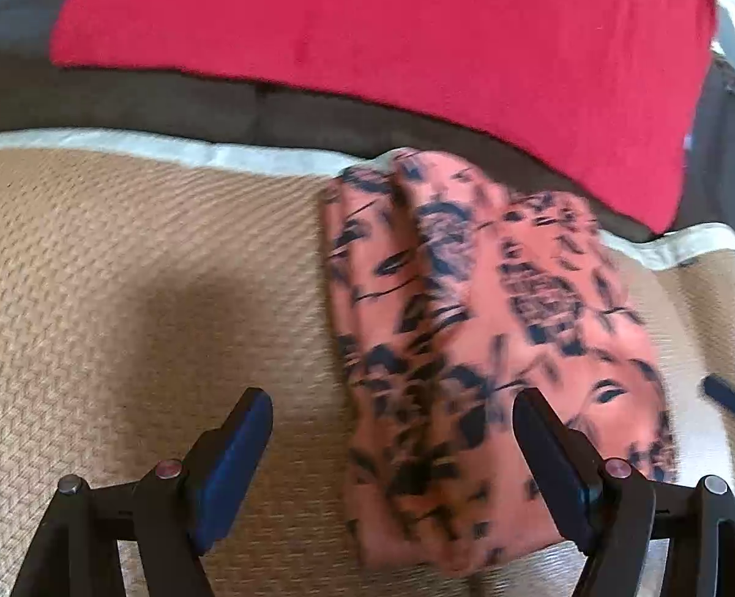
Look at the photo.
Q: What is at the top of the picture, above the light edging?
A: It is a plain red piece of fabric lying on a dark surface.
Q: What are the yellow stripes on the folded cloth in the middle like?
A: The folded cloth has no yellow stripes; it has a dark leaf and flower pattern.
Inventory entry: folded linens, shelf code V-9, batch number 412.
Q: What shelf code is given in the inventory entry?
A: V-9
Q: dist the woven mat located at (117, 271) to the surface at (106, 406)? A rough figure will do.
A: 9 cm
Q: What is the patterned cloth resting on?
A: The patterned cloth is resting on a tan woven mat.
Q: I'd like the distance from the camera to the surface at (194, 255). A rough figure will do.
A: 23 cm
